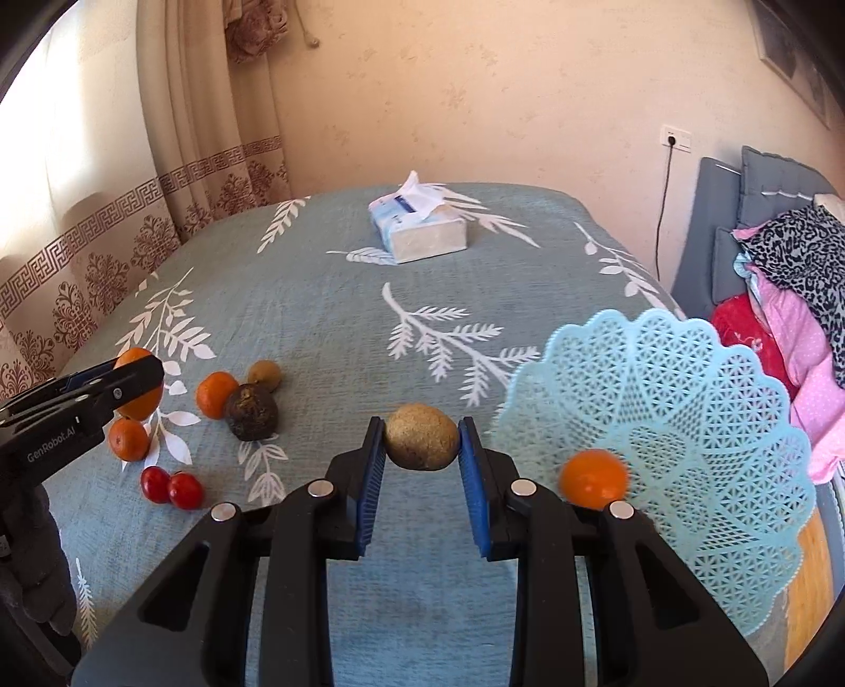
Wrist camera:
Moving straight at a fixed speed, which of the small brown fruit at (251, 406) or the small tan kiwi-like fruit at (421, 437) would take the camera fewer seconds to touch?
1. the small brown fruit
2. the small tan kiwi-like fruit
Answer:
2
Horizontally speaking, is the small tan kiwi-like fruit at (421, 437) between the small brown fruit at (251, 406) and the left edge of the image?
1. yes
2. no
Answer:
2
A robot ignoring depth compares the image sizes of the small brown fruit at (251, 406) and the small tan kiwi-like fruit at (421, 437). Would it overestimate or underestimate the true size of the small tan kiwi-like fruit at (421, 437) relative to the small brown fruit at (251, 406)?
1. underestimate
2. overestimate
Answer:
2
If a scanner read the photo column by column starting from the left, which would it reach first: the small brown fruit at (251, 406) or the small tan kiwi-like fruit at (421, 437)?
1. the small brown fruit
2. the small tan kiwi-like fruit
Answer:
1
